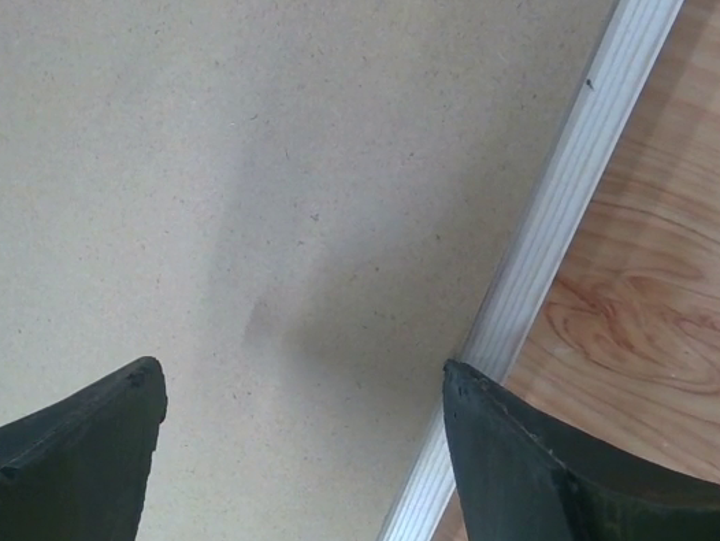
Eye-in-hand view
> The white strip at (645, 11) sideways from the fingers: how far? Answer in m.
right 0.072
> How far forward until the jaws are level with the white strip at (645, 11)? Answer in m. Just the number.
0.043
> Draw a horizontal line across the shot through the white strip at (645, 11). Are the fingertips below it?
yes
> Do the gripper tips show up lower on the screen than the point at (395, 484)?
no
